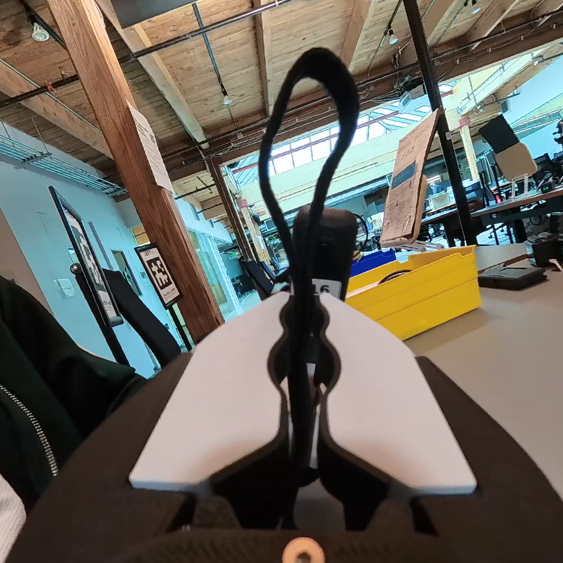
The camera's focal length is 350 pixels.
Check whether the distance from the camera to the point at 104,59 is below 4 metres. Answer: yes
The point at 548,208 nearer to the lens than the point at 63,477? Answer: no
please estimate depth for the point at 362,347
Give it in metres. Answer: ~0.10 metres
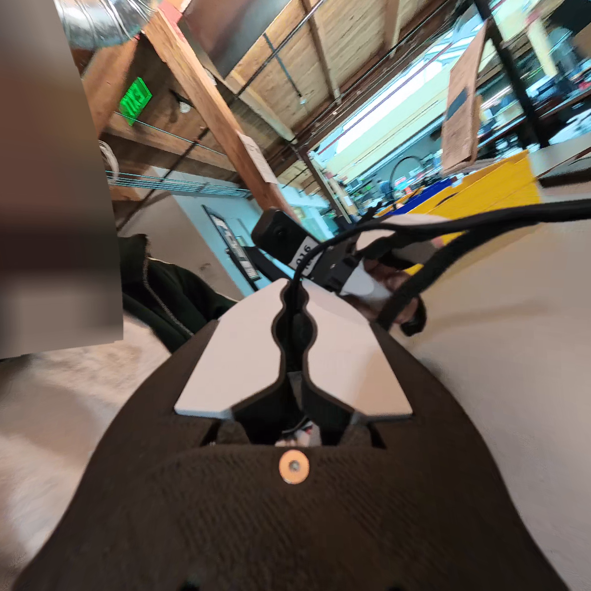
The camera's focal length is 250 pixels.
Check whether the distance from the camera to the point at 112,98 is below 3.6 metres. Answer: yes
The point at 213,417 nearer to the lens than the point at 506,103? Answer: yes
please estimate depth for the point at 352,347
Give it in metres. Answer: ~0.09 metres
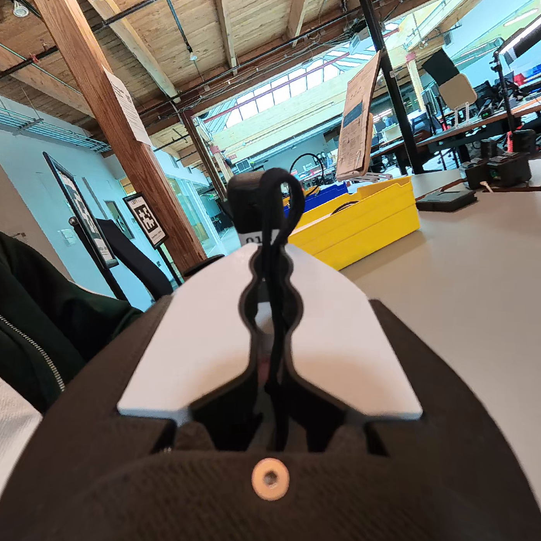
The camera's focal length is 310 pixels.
Check whether the distance from the camera to the point at 63,15 is below 3.4 metres. Answer: yes
The point at 245,318 nearer to the lens than the point at 116,122? Answer: yes
please estimate depth for the point at 313,486
Give it in metres. Answer: ~0.05 metres
